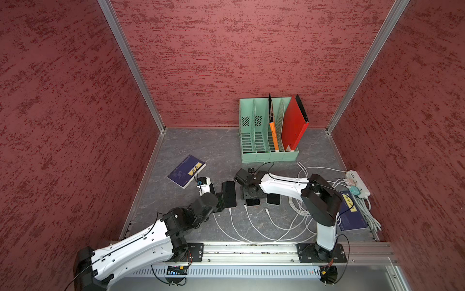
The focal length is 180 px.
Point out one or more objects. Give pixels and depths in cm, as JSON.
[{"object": "white power strip", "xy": [364, 193], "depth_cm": 90.0}, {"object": "orange folder", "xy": [271, 110], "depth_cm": 89.9}, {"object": "green file organizer", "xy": [257, 142], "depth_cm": 115.4}, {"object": "red folder", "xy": [292, 123], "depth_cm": 99.9}]
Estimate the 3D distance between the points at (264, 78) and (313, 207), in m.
0.731
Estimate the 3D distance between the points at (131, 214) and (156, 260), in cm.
42.3
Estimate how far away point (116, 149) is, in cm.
81.0
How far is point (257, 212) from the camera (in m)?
0.872
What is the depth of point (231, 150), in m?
1.119
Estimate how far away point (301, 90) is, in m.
1.039
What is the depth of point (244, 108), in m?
1.040
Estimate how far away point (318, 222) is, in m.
0.525
